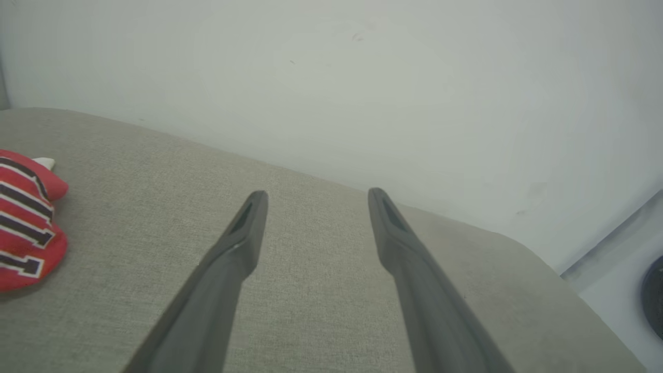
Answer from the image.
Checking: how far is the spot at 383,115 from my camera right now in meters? Around 0.594 m
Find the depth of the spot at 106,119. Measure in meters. Around 0.390 m
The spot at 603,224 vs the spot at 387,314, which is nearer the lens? The spot at 387,314
